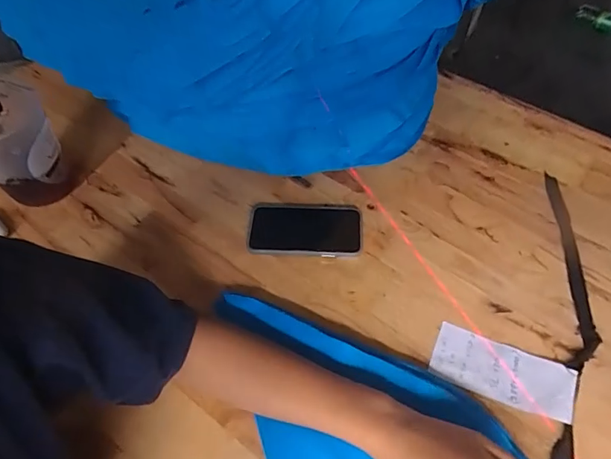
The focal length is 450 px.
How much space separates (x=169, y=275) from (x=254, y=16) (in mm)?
309

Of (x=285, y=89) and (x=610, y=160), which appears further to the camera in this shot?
(x=610, y=160)

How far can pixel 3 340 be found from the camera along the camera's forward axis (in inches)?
10.27

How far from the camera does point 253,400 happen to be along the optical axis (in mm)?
425

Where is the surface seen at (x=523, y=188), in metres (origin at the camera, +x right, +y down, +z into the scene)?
(0.300, -0.056, 0.619)

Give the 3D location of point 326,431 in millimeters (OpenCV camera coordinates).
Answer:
(19, 183, 406)

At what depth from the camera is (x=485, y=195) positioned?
617mm

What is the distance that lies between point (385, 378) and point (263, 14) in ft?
1.247

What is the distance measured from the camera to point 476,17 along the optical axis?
79.69 inches

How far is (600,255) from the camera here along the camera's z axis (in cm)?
56.2

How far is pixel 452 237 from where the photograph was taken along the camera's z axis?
22.70 inches

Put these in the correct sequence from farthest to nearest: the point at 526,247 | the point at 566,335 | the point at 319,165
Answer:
the point at 319,165, the point at 526,247, the point at 566,335

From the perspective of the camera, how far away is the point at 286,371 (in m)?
0.421

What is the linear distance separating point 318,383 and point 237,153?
0.336 meters

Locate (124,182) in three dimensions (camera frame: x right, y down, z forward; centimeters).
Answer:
(-25.7, -6.7, 63.7)

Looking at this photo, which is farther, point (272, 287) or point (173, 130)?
point (173, 130)

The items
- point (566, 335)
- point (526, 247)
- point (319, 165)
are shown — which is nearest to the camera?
point (566, 335)

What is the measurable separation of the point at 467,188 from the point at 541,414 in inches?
11.71

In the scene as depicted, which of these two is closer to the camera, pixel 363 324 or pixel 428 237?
pixel 363 324

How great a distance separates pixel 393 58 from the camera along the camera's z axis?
0.595m

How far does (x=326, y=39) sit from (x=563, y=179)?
0.386 metres

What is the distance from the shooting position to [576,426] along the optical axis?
44.6 centimetres

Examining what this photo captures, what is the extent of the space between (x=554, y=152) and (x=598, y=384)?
342 millimetres
